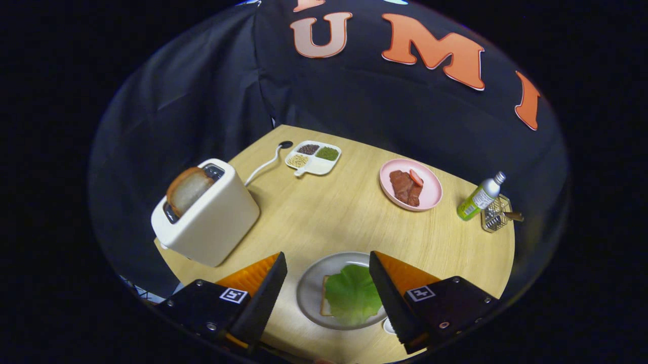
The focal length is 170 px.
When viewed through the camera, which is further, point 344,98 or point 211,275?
point 344,98

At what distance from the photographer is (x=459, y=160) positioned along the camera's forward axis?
1.617ft

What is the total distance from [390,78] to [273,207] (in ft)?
1.981

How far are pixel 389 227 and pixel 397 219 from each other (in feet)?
0.118

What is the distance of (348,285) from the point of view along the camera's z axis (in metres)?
0.258

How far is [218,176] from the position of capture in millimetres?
253

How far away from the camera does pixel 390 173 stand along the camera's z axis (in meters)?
0.485

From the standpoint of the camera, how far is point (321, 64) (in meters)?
0.511

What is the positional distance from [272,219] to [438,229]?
0.420 meters

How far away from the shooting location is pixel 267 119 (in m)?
0.891

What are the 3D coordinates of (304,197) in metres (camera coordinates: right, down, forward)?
(-0.065, 0.026, 0.428)

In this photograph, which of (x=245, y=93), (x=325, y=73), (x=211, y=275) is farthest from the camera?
(x=245, y=93)

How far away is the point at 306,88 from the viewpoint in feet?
2.218

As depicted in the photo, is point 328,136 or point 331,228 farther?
point 328,136

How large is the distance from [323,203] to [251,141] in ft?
2.584

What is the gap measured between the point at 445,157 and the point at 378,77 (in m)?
0.431

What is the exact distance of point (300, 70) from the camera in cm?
59.5

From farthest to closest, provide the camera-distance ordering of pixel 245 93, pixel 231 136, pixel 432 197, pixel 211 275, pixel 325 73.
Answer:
pixel 231 136 → pixel 245 93 → pixel 325 73 → pixel 432 197 → pixel 211 275

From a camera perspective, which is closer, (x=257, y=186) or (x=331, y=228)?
(x=331, y=228)

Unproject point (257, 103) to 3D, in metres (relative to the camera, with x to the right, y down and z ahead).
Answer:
(-0.415, -0.564, 0.778)

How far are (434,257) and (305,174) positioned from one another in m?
0.434

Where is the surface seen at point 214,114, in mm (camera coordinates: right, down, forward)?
(-626, -474, 659)

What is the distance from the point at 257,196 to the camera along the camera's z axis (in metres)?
0.426
